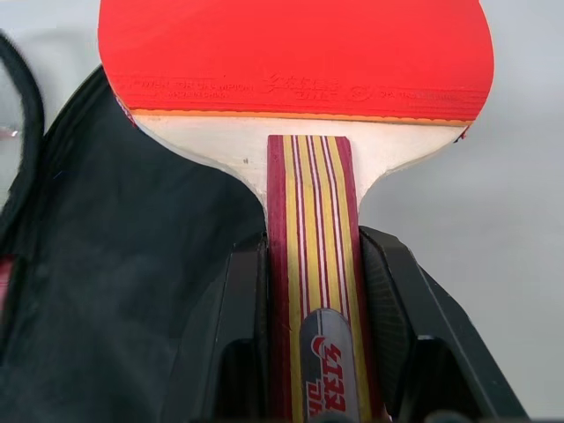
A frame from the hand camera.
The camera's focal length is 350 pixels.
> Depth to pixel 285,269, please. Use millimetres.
Estimated at 82 mm.
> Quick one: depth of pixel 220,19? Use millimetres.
It's roughly 117 mm from the lens.
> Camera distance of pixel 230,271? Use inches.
Somewhere near 2.8 in.
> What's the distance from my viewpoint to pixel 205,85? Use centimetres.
11.3 cm from the camera.
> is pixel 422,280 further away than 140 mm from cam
No.
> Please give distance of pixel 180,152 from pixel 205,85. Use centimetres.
Somewhere around 2.4 cm.
